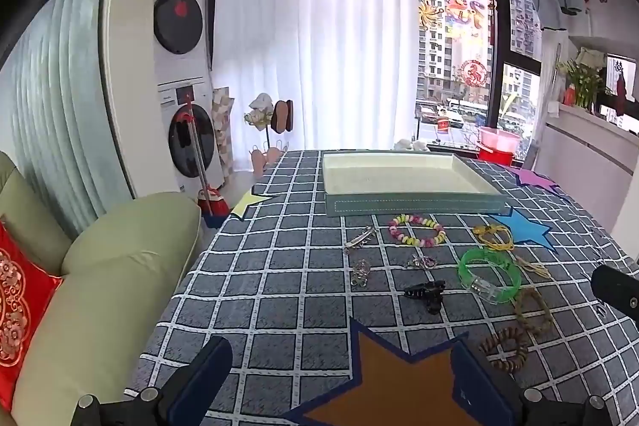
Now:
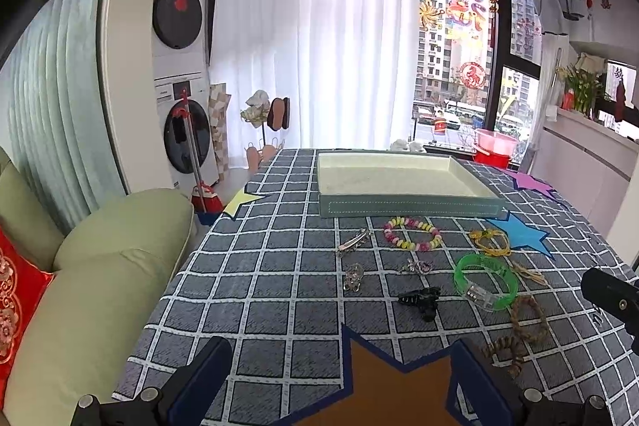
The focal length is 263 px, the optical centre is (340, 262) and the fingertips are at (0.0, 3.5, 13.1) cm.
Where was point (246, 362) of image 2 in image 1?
[257, 356]
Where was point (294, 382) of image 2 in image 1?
[304, 374]
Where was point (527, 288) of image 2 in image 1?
[531, 281]
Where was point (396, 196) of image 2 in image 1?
[401, 194]
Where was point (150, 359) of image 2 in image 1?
[162, 355]
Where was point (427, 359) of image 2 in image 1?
[433, 350]
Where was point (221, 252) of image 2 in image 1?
[230, 251]
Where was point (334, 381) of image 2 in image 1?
[343, 372]
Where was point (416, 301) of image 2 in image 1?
[421, 295]
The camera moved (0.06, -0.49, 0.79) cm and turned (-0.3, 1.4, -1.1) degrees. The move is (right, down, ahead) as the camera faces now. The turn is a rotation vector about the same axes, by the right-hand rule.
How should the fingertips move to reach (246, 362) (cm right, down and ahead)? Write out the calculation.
In image 1: (257, 356)
Lens distortion: too large to triangulate
Depth by eye ≈ 18.5 cm
Right of the camera ≈ -7.3 cm
Down from the camera ≈ 7.8 cm
From the fingertips = (right, down, depth) - fingertips = (-7.3, 7.8, 18.5) - (0.0, 3.5, 13.1) = (-7.3, 4.3, 5.4) cm
Between the fingers? no
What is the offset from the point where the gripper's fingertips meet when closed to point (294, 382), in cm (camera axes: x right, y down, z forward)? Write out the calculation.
In image 1: (304, 374)
Lens distortion: too large to triangulate
Depth by eye ≈ 17.5 cm
Right of the camera ≈ -3.3 cm
Down from the camera ≈ 8.7 cm
From the fingertips = (right, down, depth) - fingertips = (-3.3, 8.7, 17.5) - (0.0, 3.5, 13.1) = (-3.3, 5.2, 4.4) cm
Between the fingers? no
